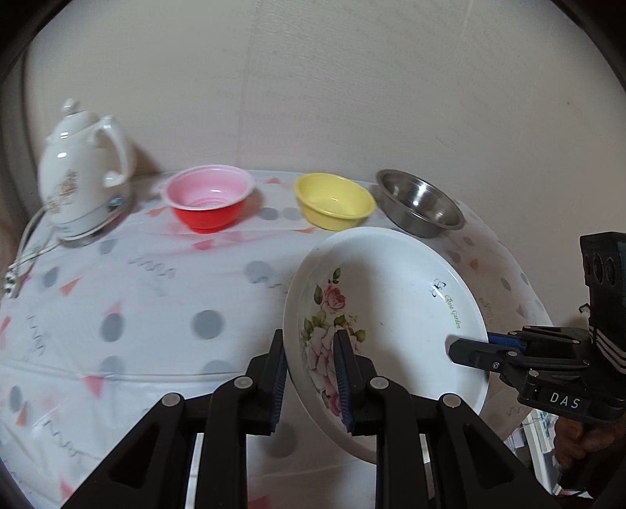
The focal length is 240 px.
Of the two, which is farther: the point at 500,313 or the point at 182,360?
the point at 500,313

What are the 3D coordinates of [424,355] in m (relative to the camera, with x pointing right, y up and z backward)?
(0.081, -0.058, -0.151)

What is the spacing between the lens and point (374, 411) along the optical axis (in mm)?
68

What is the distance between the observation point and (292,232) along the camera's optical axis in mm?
309

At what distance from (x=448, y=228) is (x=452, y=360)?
0.798ft

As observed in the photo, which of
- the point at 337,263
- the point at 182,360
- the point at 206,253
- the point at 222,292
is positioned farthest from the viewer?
the point at 206,253

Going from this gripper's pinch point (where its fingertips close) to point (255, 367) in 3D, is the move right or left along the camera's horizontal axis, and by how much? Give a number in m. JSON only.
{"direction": "left", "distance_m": 0.022}

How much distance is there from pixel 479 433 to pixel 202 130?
0.466 metres

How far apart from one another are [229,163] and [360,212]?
0.253 m

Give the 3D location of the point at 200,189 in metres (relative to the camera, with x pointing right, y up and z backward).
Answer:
(-0.156, 0.119, -0.302)

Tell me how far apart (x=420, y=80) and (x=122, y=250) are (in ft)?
1.912

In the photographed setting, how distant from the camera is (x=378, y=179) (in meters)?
0.365

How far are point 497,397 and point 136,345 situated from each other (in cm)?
39.9

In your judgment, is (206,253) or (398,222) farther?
(398,222)

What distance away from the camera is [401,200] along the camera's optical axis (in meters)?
0.421

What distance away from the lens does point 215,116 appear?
0.315 metres

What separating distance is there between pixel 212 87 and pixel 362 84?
0.848 ft

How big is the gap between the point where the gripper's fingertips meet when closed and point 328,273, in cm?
4.0

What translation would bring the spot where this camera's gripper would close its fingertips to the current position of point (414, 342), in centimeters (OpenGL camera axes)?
(7.4, -1.4, -2.5)

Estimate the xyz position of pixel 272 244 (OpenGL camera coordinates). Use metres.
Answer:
(-0.046, 0.035, -0.288)

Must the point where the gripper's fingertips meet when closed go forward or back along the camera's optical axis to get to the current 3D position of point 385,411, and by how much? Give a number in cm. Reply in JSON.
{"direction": "back", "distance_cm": 6.7}

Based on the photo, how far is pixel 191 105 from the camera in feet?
0.930

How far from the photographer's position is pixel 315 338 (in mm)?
128

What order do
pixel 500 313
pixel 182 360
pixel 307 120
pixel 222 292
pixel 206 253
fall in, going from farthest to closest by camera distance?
pixel 307 120 → pixel 500 313 → pixel 206 253 → pixel 222 292 → pixel 182 360

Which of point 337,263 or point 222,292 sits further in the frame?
point 222,292

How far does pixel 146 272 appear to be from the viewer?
0.723 ft

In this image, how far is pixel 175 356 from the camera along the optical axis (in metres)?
0.175
